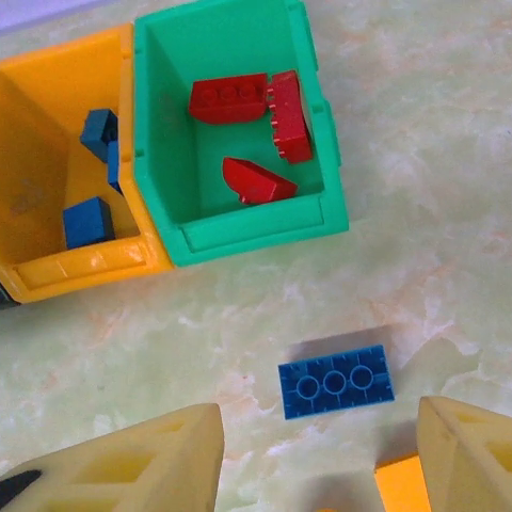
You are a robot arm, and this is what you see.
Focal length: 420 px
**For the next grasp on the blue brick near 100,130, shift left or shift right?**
left

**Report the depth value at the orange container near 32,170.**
32.1 cm

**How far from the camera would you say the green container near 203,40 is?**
31.4 cm

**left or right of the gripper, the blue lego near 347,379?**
right

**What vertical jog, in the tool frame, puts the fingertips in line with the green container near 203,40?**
up 9.0 cm

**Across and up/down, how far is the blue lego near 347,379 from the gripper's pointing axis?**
right 1.9 cm and down 9.6 cm

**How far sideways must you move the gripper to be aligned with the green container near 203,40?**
left 8.5 cm

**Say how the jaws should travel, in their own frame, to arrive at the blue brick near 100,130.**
left 17.0 cm, up 2.6 cm and forward 27.2 cm

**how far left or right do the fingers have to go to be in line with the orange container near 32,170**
left 22.0 cm

